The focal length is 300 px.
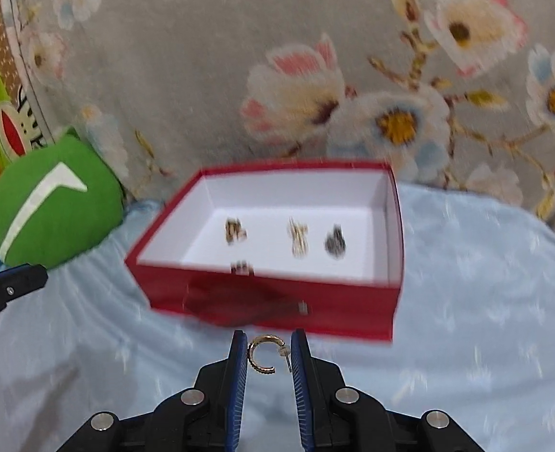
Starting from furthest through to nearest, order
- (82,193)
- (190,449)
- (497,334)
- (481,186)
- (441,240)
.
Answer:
(82,193), (481,186), (441,240), (497,334), (190,449)

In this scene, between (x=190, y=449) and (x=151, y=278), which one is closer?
(x=190, y=449)

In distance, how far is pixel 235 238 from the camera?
478 mm

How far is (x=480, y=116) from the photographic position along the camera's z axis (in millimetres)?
375

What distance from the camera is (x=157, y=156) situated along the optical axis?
56.4 centimetres

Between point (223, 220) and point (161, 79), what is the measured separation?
28.4cm

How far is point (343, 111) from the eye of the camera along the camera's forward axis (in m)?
0.447

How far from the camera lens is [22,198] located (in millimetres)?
468

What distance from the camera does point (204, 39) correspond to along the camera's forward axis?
0.395 meters

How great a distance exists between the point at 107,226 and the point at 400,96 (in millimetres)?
618

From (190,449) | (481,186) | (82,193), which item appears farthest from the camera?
(82,193)

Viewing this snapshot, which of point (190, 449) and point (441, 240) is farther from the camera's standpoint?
point (441, 240)

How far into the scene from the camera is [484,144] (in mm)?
402

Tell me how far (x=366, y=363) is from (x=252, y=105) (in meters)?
0.415

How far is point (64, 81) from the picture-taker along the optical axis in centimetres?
45.3

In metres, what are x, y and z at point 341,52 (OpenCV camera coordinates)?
(0.093, -0.258, 0.378)

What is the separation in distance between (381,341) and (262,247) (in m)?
0.226

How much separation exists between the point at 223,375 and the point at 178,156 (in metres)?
0.542

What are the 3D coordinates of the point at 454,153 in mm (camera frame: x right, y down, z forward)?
(306, -135, 442)

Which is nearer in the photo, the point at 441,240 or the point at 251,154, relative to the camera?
the point at 441,240

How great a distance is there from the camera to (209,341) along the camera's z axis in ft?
1.048

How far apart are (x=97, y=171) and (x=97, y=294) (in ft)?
0.986

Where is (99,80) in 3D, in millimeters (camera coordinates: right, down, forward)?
(-337, -298, 453)
